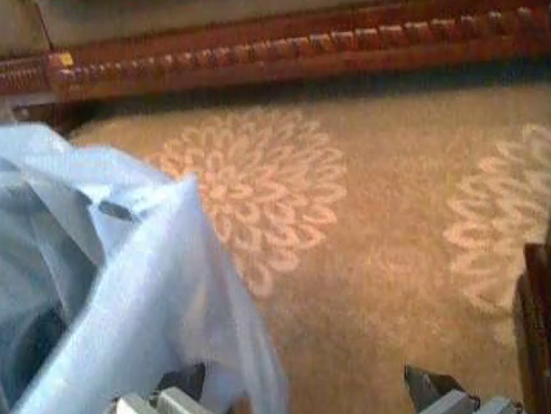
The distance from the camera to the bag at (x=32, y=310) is 309 millimeters.
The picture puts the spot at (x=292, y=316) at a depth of 540 millimeters.
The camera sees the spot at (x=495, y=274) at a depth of 515 millimeters.
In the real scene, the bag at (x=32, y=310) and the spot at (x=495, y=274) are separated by 500 millimeters, point to point.
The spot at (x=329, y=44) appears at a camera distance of 727 millimeters.
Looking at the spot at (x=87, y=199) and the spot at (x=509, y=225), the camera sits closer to the spot at (x=87, y=199).
